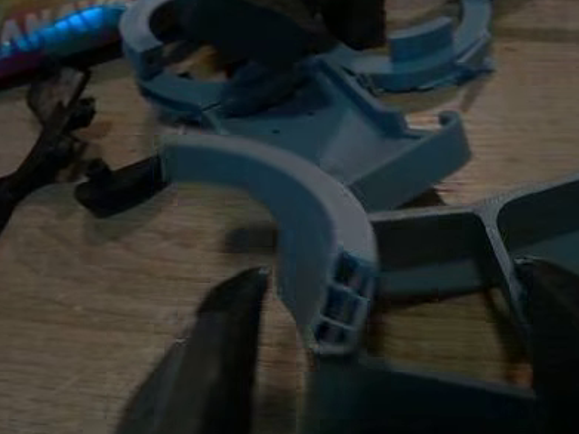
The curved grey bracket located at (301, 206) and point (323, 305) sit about 27 millimeters from each other.
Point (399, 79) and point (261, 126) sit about 54 millimeters from each other.
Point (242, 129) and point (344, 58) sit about 47 millimeters from each other.
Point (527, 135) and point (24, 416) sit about 177 millimeters from each other.
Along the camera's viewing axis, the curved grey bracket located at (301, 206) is 129 millimeters out.
